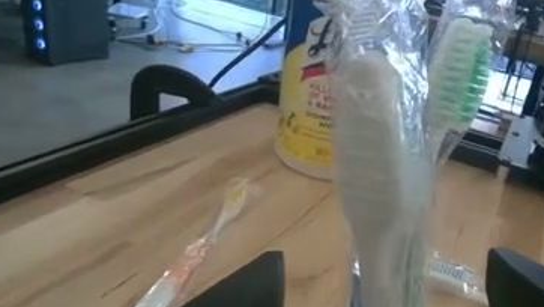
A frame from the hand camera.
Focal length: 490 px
### How far back from the lens is the surface at (179, 148)? Measure in millimetres. Answer in a sentence.
The surface at (179, 148) has a depth from the camera of 482 mm.

### Does the surface at (60, 109) appear closer to the camera than the surface at (242, 12) in this picture? Write 1 for yes and 0 for no.
1

### Camera distance of the surface at (262, 130)? Measure in millimetres. Answer in a sentence.
The picture puts the surface at (262, 130) at a depth of 551 mm.

